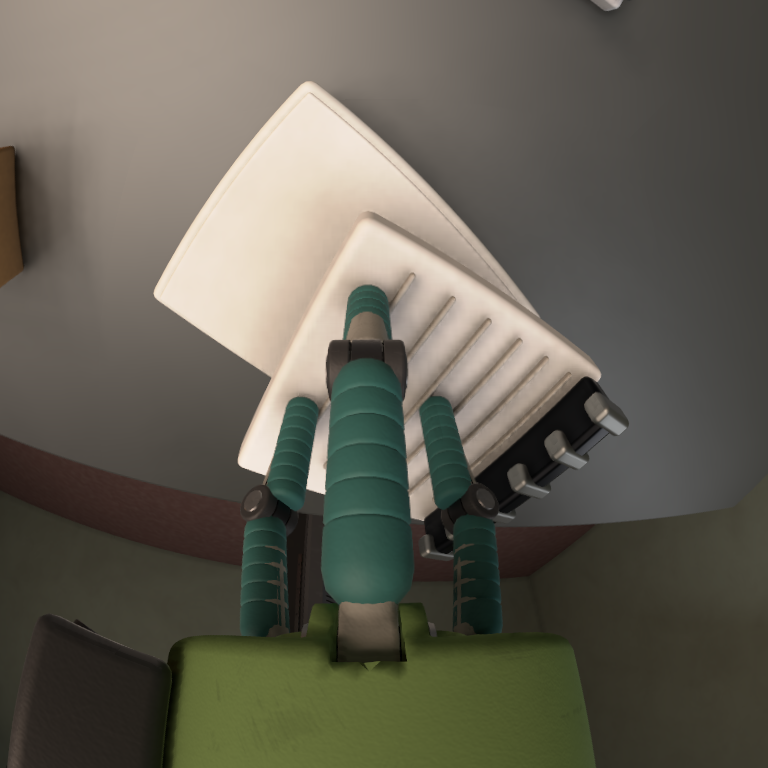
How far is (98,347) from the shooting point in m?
0.249

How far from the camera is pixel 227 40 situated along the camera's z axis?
127 mm

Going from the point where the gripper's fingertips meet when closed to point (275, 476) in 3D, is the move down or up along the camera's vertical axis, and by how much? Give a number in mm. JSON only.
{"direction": "down", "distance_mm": 27}

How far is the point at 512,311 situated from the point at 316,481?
128 millimetres

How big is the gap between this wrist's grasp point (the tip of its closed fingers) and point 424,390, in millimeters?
27

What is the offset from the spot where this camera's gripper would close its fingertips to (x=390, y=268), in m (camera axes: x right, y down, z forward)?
(0.008, -0.042, -0.018)

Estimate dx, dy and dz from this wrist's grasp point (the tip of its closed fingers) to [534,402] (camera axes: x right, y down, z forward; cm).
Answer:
(7.5, 0.4, 2.4)

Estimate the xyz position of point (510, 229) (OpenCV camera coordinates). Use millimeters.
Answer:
(84, -103, 218)

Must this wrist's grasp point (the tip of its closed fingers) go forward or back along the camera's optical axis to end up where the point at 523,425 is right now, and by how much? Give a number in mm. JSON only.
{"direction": "forward", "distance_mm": 33}

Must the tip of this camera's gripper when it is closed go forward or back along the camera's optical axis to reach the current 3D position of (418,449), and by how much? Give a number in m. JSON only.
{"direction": "forward", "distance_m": 0.034}

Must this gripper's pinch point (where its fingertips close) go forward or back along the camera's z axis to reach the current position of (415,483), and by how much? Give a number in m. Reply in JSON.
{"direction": "forward", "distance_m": 0.057}

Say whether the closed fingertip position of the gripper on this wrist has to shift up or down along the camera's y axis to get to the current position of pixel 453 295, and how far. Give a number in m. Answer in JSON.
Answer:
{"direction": "up", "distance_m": 0.035}

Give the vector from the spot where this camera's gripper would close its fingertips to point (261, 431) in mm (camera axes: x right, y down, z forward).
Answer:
(-50, 18, 27)

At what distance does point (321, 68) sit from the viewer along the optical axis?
0.483ft

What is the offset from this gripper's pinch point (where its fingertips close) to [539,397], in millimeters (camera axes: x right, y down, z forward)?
(76, 2, 22)

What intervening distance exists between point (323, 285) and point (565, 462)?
122 mm

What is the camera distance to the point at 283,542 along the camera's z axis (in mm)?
102

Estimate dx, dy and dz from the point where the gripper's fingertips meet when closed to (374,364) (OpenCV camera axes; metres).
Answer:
(0.004, -0.008, -0.064)

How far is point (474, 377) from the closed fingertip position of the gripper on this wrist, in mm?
45

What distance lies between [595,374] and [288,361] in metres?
0.135
